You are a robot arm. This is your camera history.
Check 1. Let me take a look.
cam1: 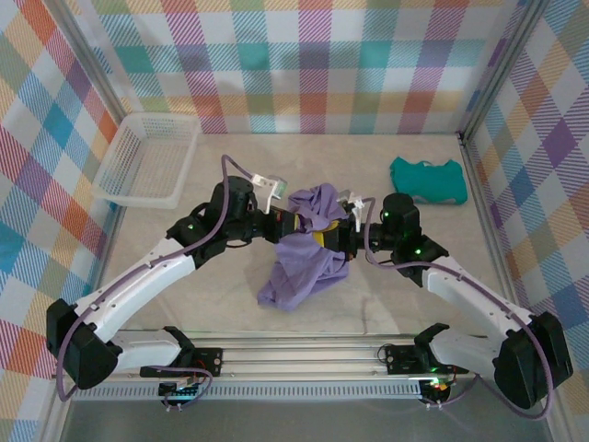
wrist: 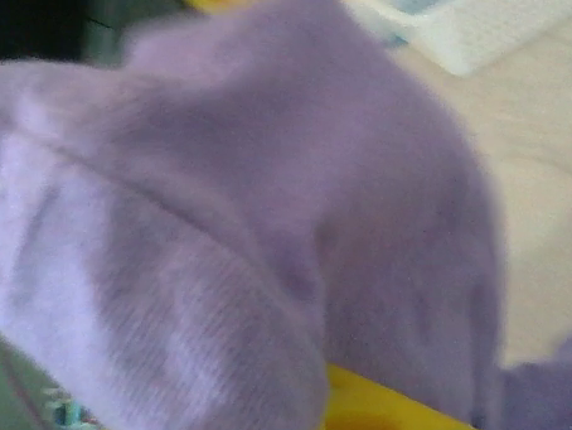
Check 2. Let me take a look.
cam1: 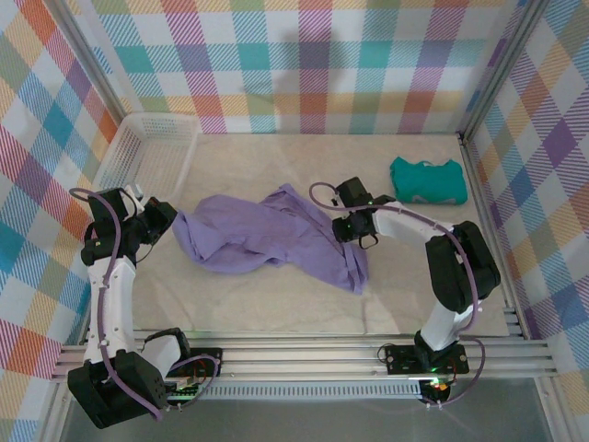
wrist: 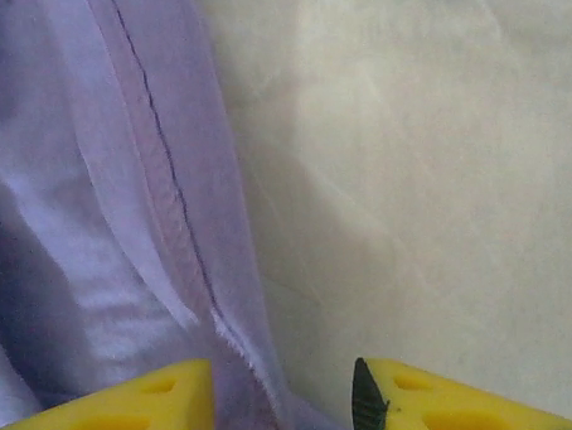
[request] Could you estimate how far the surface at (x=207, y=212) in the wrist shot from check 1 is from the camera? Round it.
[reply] 6 centimeters
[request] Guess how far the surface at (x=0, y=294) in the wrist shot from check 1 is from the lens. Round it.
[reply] 6 centimeters
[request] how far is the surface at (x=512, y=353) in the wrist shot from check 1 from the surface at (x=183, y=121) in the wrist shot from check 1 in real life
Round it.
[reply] 32 centimeters
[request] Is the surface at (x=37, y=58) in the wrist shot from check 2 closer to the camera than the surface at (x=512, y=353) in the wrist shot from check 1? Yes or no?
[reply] yes
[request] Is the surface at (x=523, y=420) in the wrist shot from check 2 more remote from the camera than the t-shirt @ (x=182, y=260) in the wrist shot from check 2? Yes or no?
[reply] no
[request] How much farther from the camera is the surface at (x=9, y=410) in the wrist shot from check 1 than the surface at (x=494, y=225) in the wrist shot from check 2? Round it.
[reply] 43 centimeters
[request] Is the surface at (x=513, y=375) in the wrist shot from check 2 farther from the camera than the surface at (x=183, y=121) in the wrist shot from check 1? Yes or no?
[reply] yes
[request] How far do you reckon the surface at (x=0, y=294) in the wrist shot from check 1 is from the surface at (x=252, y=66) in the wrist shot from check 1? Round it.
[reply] 5 centimeters
